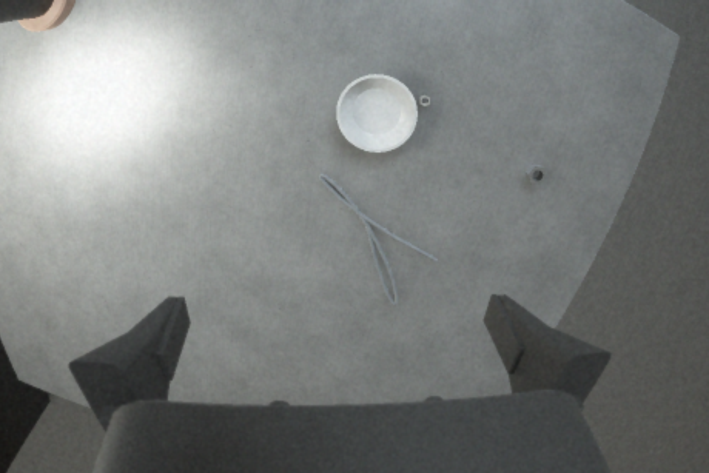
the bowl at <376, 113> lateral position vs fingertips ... right by 5 cm
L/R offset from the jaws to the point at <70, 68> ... left by 28 cm
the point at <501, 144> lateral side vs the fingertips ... right
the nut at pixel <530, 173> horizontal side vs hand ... right
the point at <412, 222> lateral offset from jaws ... right by 10 cm
